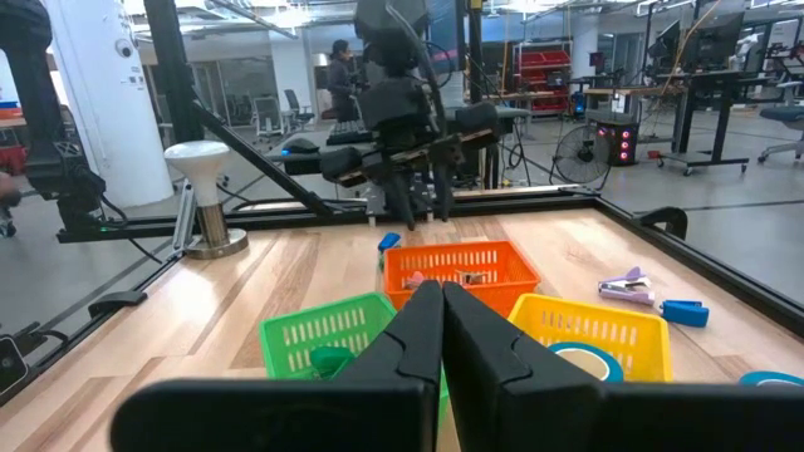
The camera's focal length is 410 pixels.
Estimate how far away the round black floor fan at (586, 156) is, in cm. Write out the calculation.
Real size ≈ 47.6 cm
Opposite edges: (555, 152), (609, 159)
Size in pixels = √((609 - 555)² + (159 - 152)²) = 54 px
Depth = focal length · real size / size in pixels = 410 · 47.6 / 54 = 361.4 cm
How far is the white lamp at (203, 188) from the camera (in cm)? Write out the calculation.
Real size ≈ 18.1 cm
Opposite edges: (194, 142), (218, 256)
Size in pixels = √((218 - 194)² + (256 - 142)²) = 116 px
Depth = focal length · real size / size in pixels = 410 · 18.1 / 116 = 64.0 cm
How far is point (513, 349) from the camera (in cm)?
6.7
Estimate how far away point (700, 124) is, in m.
4.448
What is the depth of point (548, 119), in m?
4.369
